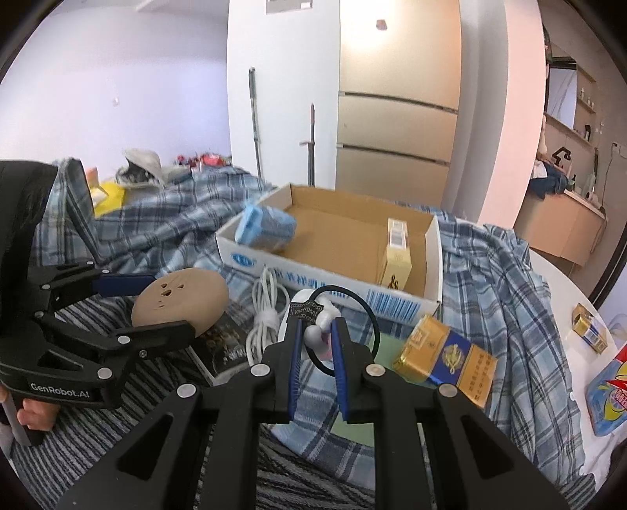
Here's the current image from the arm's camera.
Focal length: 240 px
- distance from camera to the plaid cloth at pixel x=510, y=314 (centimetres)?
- 20.1 cm
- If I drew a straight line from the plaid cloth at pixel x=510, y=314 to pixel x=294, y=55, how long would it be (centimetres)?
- 171.8 cm
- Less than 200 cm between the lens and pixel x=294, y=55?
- Yes
